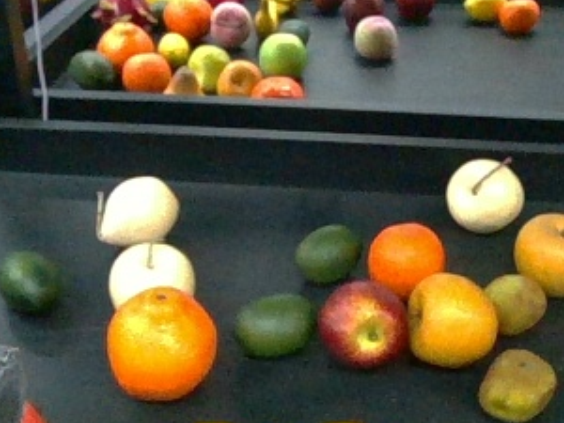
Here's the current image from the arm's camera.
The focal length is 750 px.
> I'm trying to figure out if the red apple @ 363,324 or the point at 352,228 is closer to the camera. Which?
the red apple @ 363,324
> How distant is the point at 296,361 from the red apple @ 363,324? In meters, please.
0.08 m
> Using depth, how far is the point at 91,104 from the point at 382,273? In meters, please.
0.56 m
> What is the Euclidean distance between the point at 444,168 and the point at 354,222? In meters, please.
0.15 m
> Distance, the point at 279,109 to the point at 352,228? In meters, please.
0.26 m
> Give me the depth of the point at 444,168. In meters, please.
0.97 m
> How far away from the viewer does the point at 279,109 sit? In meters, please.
1.08 m
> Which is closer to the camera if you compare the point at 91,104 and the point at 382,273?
the point at 382,273
